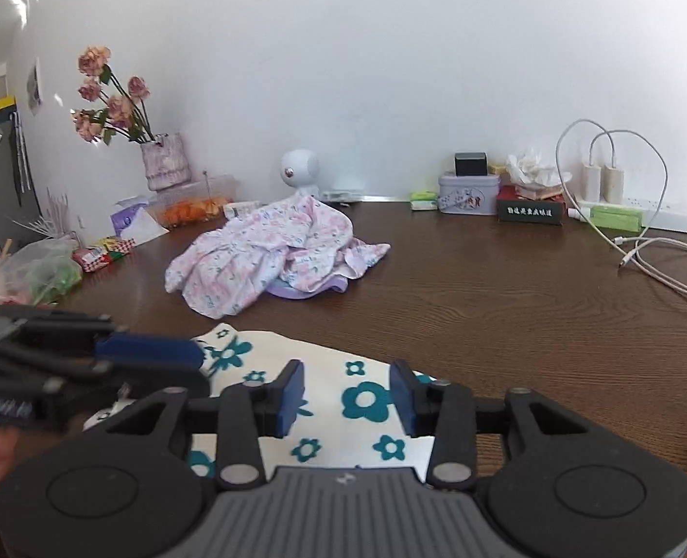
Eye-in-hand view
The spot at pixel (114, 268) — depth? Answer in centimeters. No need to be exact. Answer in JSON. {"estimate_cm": 66}
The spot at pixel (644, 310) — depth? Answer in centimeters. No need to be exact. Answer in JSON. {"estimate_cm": 27}
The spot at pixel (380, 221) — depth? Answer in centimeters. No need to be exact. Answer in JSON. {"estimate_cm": 62}
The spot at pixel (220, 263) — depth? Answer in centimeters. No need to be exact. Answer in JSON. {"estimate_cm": 44}
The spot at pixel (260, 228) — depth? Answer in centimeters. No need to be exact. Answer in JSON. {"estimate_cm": 49}
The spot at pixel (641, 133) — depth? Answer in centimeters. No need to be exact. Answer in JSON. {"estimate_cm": 42}
